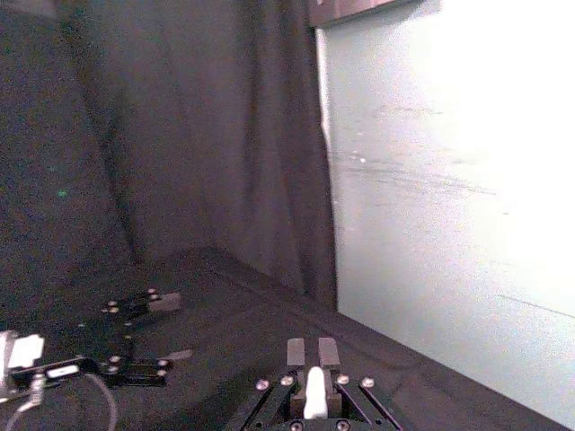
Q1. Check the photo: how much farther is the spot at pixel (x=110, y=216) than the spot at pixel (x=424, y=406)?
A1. 14.9 in

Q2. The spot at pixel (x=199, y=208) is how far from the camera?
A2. 33.7 in

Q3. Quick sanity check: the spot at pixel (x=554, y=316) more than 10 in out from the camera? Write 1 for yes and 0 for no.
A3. 1

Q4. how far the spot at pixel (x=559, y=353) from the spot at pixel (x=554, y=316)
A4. 2.8 in

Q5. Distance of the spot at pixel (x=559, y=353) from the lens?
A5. 24.0 in

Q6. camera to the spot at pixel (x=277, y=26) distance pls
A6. 30.5 in

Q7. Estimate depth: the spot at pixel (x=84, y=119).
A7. 26.6 in

